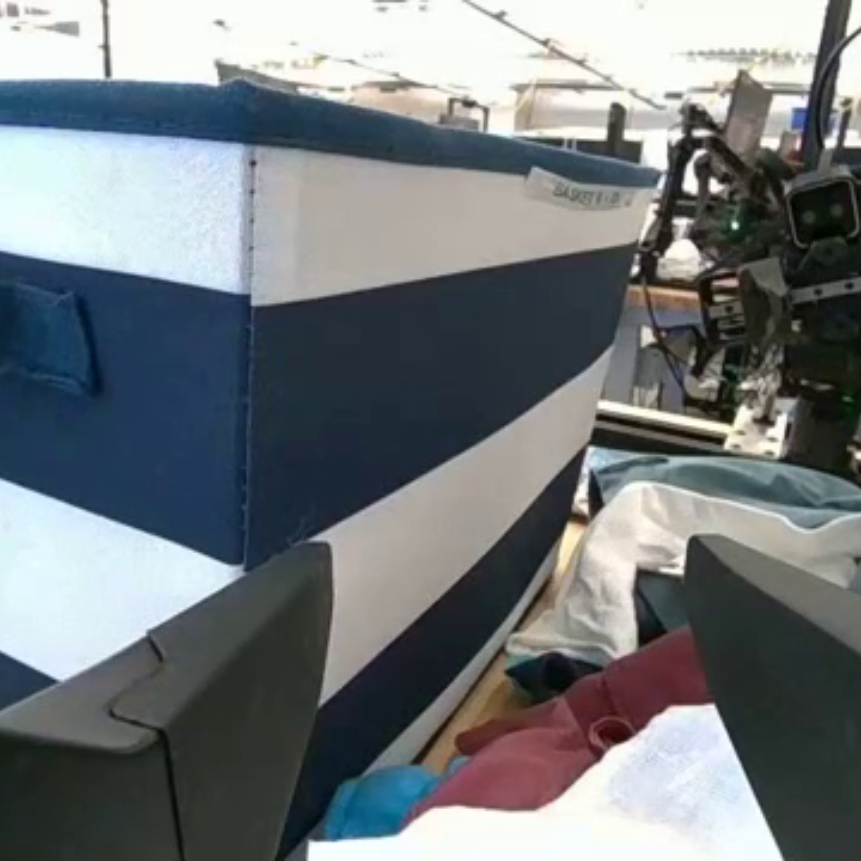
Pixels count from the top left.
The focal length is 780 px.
If the camera swivels sideways, in which direction, right or left, does the white garment at 637,536 get centred before it is lost? -> right
Is it false that the white cloth at 658,802 sits right of the photo's centre? -> no
Where should a robot be, right or left of the white cloth at 658,802, to pull it away from the side edge of the picture it's nearest? -> left
